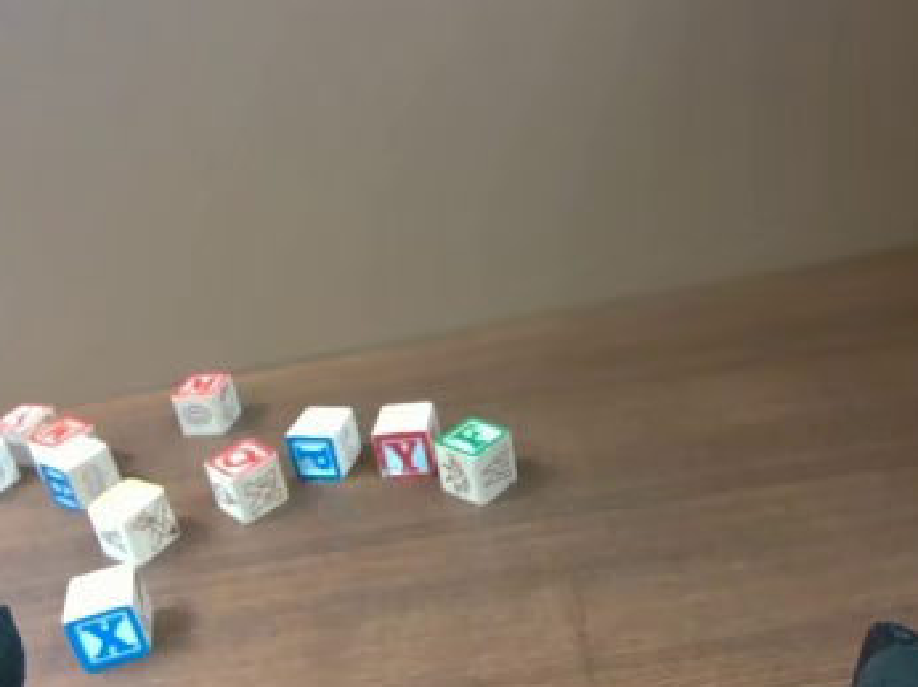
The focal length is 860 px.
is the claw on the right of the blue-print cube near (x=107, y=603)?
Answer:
Yes
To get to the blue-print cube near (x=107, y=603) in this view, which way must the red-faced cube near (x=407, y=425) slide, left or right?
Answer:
left
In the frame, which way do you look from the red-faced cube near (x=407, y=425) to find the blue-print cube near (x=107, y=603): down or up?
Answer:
down
